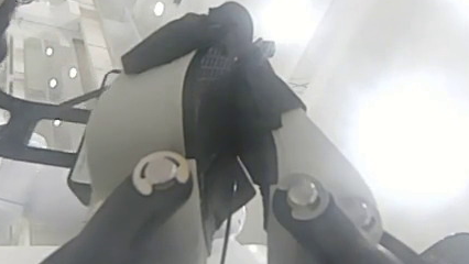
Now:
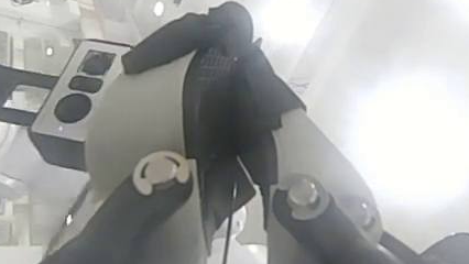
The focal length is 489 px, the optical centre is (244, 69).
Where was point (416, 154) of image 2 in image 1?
[416, 154]
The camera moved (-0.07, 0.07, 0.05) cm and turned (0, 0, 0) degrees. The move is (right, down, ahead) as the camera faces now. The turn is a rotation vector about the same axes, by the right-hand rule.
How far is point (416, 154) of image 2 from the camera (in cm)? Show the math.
Same point in image 1: (416, 154)
Lens distortion: small
Corrected for the turn = (416, 154) rotated by (0, 0, 0) degrees = (416, 154)
Parallax in x = 416 - 416 = 0 px, too small to triangulate
Depth ≈ 417.9 cm
